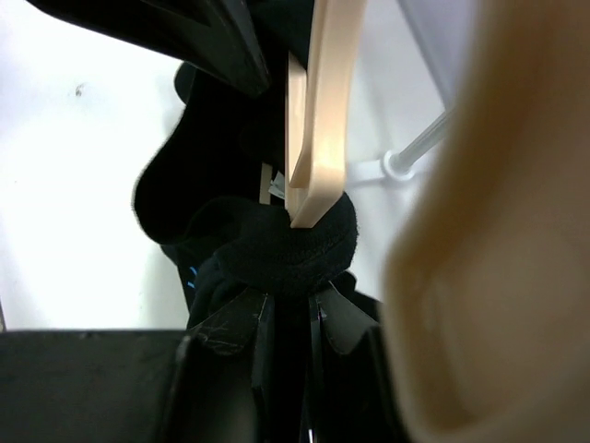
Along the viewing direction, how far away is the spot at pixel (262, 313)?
Around 91 mm.

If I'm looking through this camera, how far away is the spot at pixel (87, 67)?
About 505 mm from the camera.

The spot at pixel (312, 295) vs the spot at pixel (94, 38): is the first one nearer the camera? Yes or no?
Yes

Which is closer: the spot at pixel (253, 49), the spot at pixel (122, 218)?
It's the spot at pixel (253, 49).

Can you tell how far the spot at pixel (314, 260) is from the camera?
108 mm or so.

